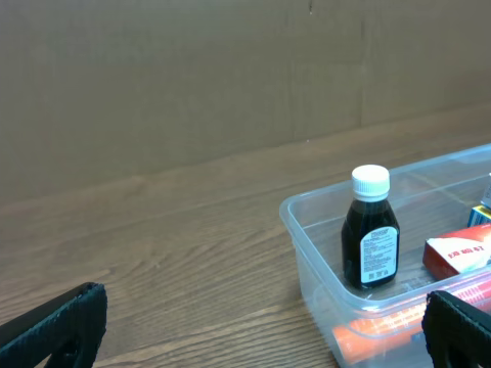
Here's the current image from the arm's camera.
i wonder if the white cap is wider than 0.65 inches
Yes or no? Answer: Yes
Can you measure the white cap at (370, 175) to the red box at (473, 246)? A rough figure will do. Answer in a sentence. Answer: The red box at (473, 246) lies at a distance from the white cap at (370, 175) of about 5 inches.
